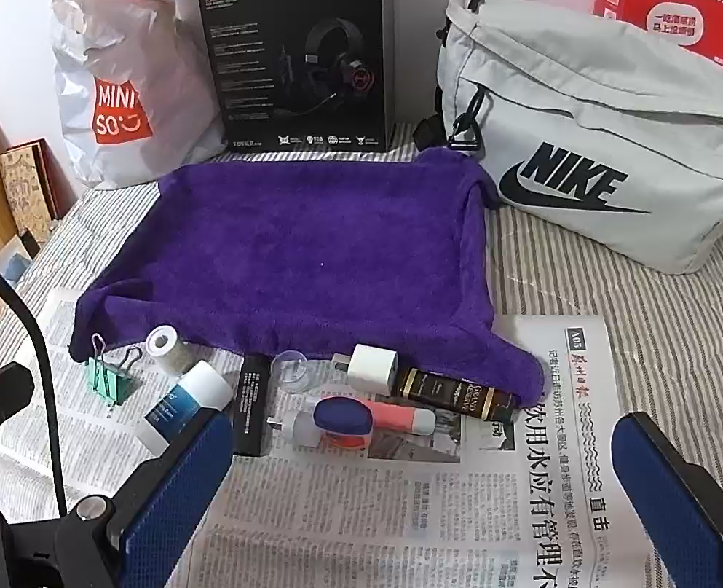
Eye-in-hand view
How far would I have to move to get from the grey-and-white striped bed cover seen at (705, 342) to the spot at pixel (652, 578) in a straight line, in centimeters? 21.0cm
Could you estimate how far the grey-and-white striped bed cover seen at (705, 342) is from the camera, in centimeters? 29.6cm
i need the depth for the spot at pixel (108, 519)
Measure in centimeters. 6.6cm
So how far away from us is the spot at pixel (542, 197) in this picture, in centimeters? 38.2cm
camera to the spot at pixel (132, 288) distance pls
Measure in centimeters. 37.4cm
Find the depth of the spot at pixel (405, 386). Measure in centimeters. 30.0cm
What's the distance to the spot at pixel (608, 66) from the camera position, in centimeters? 32.4cm
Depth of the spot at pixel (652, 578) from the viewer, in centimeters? 18.6cm
